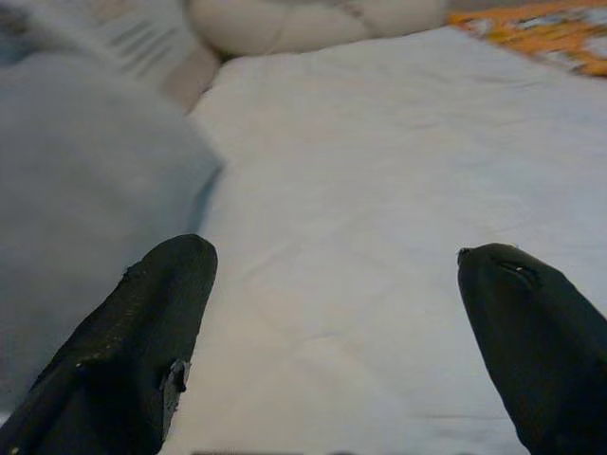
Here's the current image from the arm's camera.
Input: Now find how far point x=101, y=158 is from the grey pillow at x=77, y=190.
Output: The grey pillow at x=77, y=190 and point x=101, y=158 sit about 46 mm from each other.
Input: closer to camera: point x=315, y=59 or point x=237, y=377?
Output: For point x=315, y=59 versus point x=237, y=377, closer to the camera is point x=237, y=377.
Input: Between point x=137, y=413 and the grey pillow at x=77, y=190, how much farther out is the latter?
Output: Seen from the camera, the grey pillow at x=77, y=190 lies further off than point x=137, y=413 by about 229 mm.
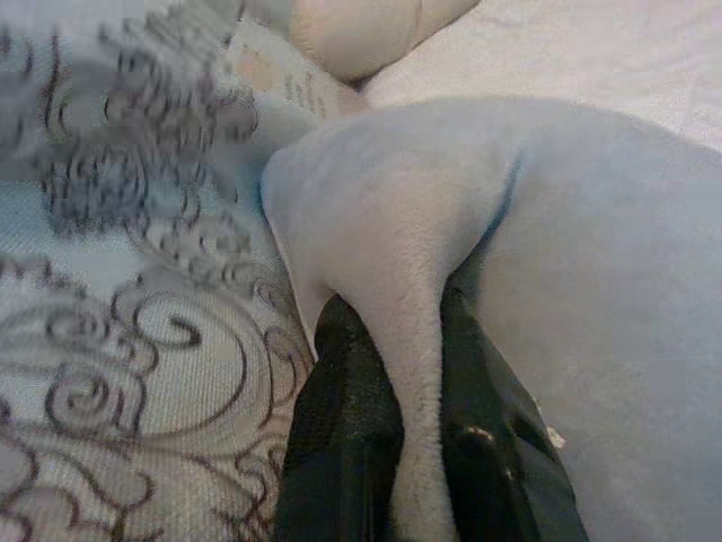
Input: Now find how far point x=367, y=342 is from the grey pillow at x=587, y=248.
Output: The grey pillow at x=587, y=248 and point x=367, y=342 sit about 63 mm from each other.
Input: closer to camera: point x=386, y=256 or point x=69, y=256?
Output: For point x=386, y=256 versus point x=69, y=256, closer to the camera is point x=386, y=256.
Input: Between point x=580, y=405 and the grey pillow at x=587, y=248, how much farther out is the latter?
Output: Seen from the camera, the grey pillow at x=587, y=248 lies further off than point x=580, y=405 by about 23 mm.
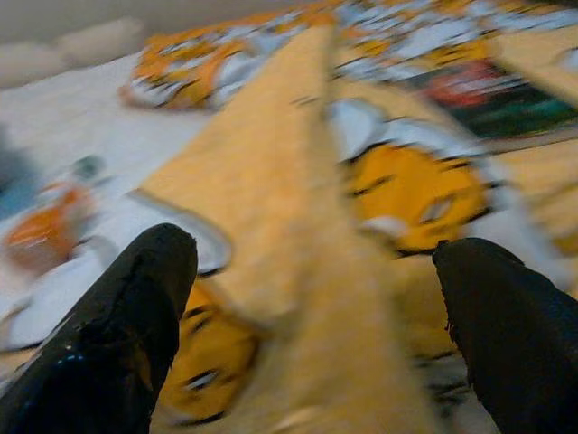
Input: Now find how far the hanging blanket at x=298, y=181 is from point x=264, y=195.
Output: Point x=264, y=195 and the hanging blanket at x=298, y=181 sit about 40 mm from each other.
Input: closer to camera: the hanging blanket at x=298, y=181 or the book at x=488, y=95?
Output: For the hanging blanket at x=298, y=181 versus the book at x=488, y=95, closer to the camera is the hanging blanket.
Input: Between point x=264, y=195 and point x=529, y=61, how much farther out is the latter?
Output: Seen from the camera, point x=529, y=61 lies further off than point x=264, y=195 by about 157 mm.
